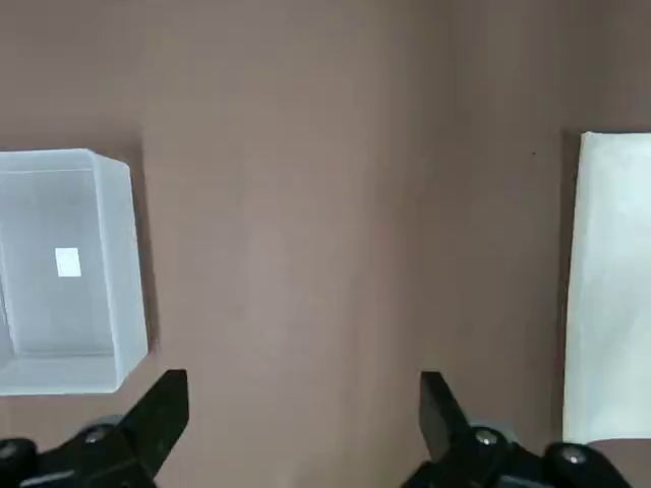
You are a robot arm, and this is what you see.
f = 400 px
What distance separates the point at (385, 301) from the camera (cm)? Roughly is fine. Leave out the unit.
61
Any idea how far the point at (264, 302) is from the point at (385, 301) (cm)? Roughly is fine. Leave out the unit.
19
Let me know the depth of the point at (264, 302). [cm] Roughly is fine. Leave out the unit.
62
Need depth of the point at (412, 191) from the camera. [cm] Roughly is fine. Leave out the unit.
59
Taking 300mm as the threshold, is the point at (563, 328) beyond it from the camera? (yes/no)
Yes.
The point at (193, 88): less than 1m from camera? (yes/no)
Yes.
